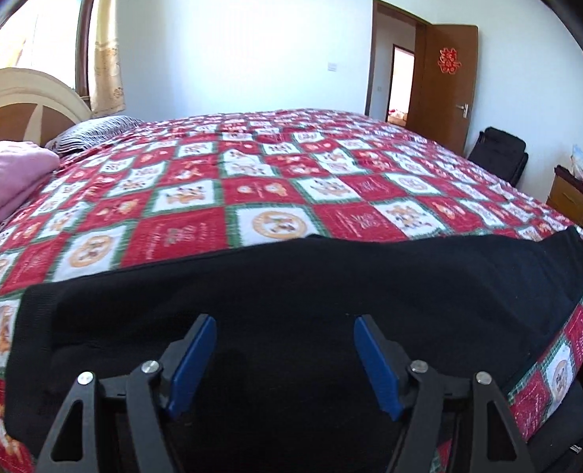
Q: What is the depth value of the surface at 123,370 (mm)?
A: 91 mm
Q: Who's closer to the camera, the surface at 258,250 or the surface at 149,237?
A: the surface at 258,250
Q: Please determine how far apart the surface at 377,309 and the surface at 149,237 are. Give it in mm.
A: 205 mm
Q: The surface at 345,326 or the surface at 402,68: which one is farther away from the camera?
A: the surface at 402,68
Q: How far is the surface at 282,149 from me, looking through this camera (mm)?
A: 520 mm
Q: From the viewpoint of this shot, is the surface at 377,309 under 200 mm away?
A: yes
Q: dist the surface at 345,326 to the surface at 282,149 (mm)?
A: 465 mm
